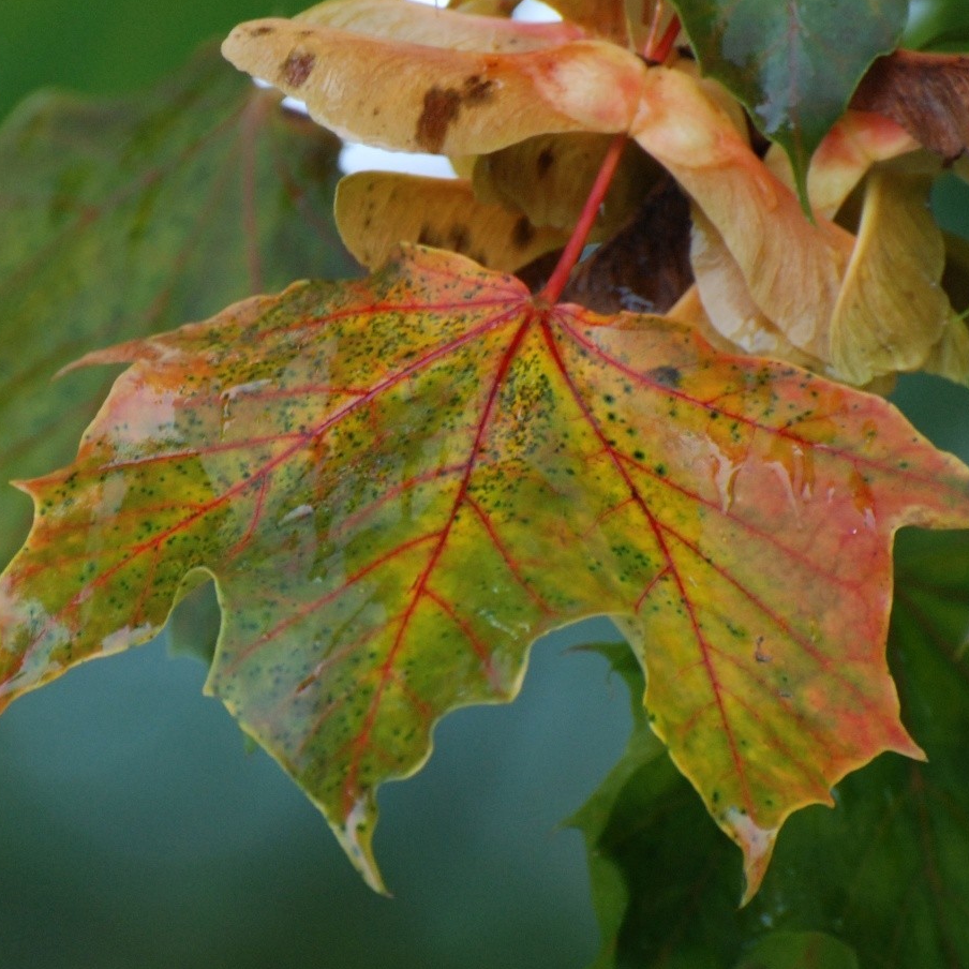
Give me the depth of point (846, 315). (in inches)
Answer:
about 9.6 in
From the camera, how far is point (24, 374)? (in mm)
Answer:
about 346 mm
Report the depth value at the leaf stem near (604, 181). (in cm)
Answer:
about 25.5 cm
